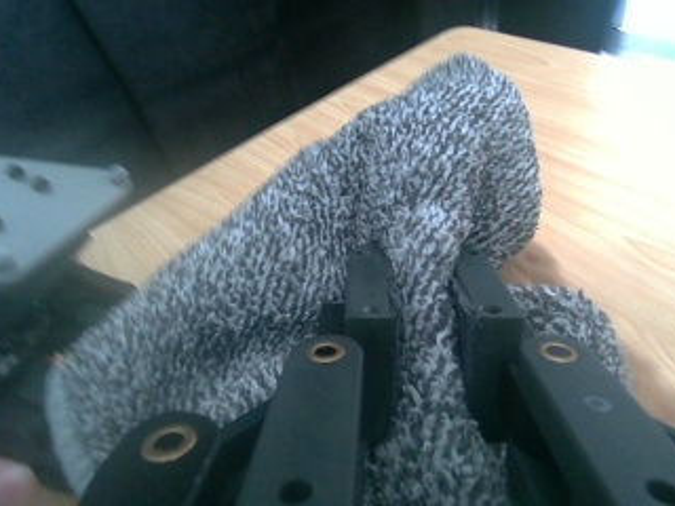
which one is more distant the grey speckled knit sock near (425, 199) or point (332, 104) point (332, 104)
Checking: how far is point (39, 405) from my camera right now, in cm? 15.6 centimeters
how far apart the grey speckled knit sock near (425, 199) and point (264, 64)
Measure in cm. 113.0 centimeters
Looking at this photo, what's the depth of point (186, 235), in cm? 36.7 centimeters
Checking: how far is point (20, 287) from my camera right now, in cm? 12.4 centimeters
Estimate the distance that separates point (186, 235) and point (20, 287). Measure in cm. 24.7 centimeters
